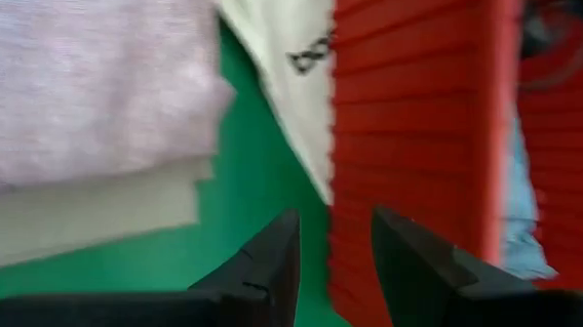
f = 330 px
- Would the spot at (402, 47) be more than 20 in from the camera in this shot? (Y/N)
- N
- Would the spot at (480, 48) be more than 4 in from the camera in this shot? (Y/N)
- Y
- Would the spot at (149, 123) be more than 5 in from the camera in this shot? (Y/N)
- Y
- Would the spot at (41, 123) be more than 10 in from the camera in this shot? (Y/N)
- N
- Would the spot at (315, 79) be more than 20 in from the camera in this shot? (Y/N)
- N
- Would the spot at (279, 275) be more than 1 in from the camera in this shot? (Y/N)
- Y
